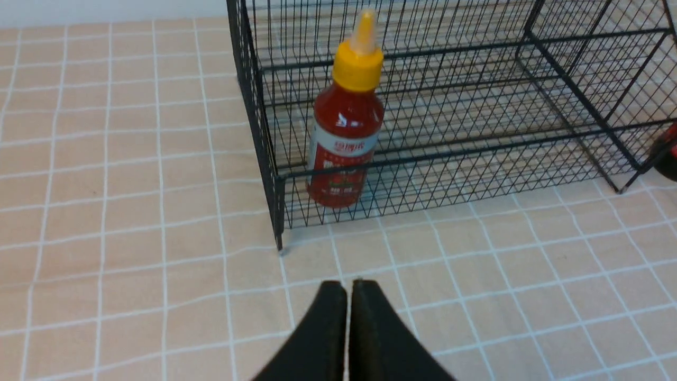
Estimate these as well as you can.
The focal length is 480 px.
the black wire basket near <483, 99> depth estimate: 56.7 cm.
